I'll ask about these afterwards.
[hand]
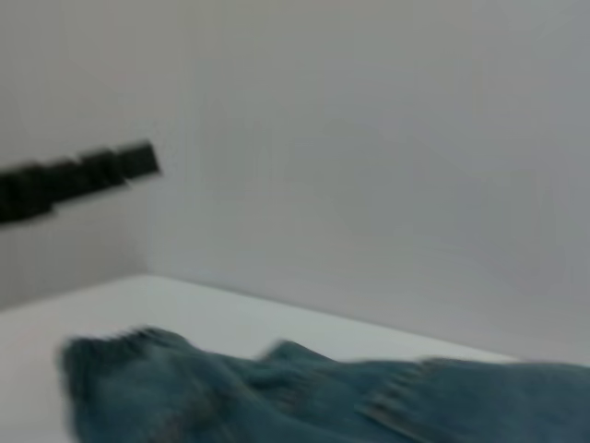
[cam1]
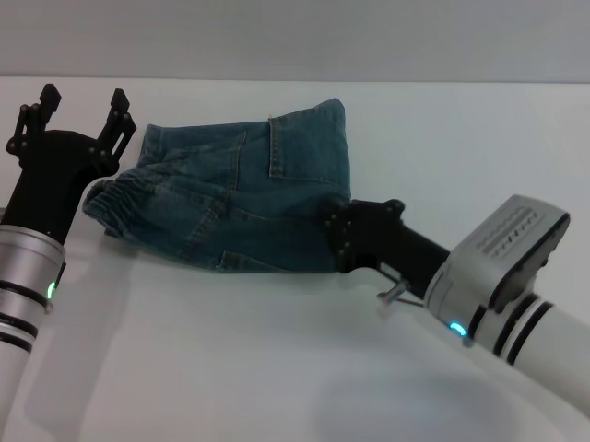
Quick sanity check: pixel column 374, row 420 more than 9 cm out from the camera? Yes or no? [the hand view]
Yes

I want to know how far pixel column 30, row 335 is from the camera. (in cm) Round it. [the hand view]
59

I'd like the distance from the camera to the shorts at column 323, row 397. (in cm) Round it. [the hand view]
24

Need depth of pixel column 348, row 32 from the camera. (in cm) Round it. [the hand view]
49

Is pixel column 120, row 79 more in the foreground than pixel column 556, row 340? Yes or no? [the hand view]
No

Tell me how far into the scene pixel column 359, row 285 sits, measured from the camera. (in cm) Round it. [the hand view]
56

